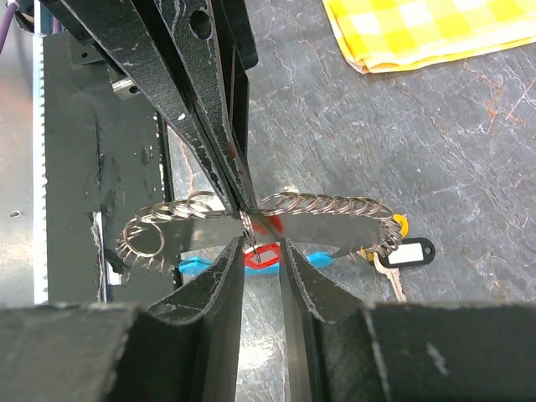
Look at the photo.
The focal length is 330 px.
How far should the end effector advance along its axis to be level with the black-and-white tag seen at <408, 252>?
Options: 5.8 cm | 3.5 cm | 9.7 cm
5.8 cm
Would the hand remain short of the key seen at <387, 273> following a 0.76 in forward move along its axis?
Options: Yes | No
Yes
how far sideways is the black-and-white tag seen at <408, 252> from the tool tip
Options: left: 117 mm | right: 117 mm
right: 117 mm
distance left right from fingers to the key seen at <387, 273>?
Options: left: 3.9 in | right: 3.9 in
right: 3.9 in
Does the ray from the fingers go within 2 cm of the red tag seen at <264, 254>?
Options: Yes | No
No
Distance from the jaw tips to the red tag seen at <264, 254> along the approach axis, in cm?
1.5 cm.
